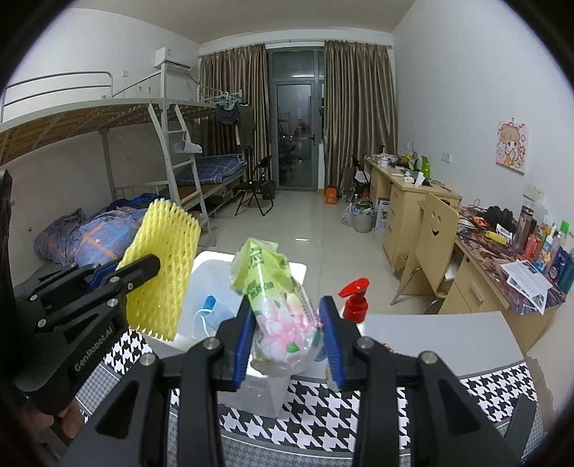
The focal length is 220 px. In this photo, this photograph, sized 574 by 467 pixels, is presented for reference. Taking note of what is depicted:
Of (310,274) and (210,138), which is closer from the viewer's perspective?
(310,274)

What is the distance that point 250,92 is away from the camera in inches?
117.33

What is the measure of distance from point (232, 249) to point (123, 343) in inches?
72.43

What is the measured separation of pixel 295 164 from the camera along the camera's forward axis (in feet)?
12.095

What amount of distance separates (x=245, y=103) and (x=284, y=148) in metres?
1.059

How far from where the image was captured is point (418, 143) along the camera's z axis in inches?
85.21

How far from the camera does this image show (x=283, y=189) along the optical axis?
12.939 feet

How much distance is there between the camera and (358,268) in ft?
6.048

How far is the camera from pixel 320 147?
3.419 metres

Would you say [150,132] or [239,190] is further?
[239,190]

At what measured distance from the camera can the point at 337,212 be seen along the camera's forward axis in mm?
2976

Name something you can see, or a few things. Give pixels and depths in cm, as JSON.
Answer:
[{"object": "green tissue pack", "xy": [276, 309], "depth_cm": 10.1}]

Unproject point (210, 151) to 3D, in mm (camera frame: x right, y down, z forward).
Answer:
(-1392, -1689, 3583)

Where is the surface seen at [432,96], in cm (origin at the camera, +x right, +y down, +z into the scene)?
(155.8, -159.7, 156.7)

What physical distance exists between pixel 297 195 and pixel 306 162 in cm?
62.1

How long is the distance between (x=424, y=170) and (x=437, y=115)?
2.147 feet

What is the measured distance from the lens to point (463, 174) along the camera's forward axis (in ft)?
4.260

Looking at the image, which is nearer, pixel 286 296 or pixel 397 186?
pixel 286 296
